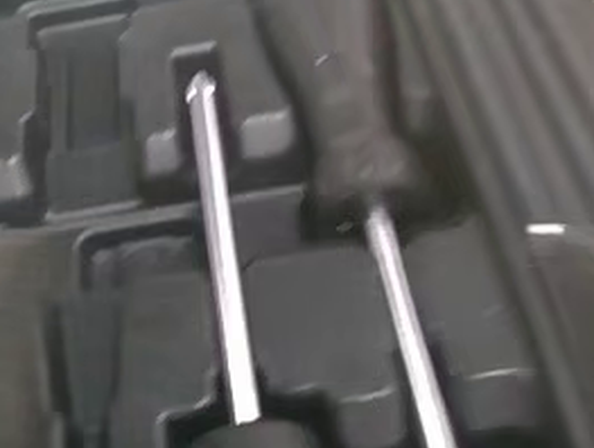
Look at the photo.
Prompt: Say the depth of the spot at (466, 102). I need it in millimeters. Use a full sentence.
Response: The spot at (466, 102) has a depth from the camera of 157 mm.

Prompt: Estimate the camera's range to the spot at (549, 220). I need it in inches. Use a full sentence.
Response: Measured from the camera, the spot at (549, 220) is 5 in away.

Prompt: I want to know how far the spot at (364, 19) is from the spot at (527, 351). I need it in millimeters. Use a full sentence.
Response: Taking depth into account, the spot at (364, 19) and the spot at (527, 351) are 72 mm apart.

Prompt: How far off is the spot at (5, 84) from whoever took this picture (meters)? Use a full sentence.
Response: The spot at (5, 84) has a depth from the camera of 0.18 m.

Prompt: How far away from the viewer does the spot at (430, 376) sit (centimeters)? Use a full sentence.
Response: In this image, the depth of the spot at (430, 376) is roughly 13 cm.

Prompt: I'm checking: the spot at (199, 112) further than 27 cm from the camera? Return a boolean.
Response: false

